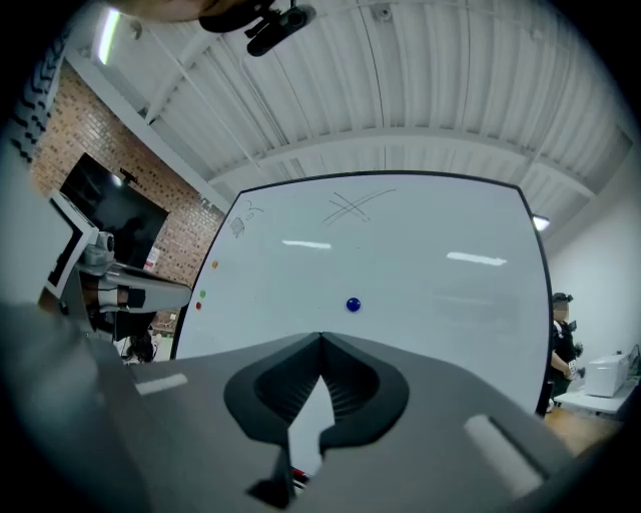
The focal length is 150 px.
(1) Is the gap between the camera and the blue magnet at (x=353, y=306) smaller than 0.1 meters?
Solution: no
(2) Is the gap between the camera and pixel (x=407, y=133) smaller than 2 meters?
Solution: yes
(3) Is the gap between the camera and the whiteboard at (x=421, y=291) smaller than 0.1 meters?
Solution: no
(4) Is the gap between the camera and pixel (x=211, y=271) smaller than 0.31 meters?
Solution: no
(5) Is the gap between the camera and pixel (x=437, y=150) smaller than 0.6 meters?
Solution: no
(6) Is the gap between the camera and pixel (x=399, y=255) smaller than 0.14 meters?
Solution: no
